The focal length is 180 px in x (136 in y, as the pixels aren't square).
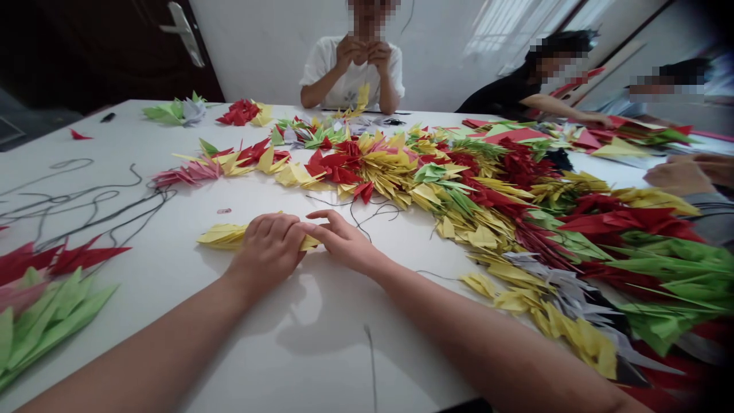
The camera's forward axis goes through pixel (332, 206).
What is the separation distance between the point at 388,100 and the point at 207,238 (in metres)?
0.972

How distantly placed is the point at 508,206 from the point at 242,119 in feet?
2.691

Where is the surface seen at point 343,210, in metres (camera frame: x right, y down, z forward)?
(0.021, 0.009, 0.344)

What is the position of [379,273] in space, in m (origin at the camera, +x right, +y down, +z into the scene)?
(0.048, 0.091, 0.189)

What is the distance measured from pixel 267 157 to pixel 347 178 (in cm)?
18.5

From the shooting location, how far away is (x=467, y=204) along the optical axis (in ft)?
1.033

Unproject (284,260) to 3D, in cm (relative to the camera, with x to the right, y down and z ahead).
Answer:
(-5.2, 7.7, 19.7)

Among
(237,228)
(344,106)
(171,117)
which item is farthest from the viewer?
(344,106)

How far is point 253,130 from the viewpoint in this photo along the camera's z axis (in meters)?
0.640

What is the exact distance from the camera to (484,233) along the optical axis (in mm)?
291

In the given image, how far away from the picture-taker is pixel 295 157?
0.474m

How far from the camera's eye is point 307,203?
0.349 metres

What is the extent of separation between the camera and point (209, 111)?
71.9cm

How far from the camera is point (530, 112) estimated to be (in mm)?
1109

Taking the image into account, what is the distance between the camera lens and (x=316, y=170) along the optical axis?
393 mm

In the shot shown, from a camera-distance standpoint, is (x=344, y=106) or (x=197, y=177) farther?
(x=344, y=106)

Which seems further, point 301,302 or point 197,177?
point 197,177

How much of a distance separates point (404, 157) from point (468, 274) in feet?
0.979

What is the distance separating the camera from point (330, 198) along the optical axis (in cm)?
36.5

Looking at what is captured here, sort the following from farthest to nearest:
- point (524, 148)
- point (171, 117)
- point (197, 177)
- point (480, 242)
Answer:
1. point (171, 117)
2. point (524, 148)
3. point (197, 177)
4. point (480, 242)

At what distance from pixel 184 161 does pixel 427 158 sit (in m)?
0.518

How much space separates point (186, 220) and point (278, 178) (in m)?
0.191

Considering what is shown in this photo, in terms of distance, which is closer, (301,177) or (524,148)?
(301,177)
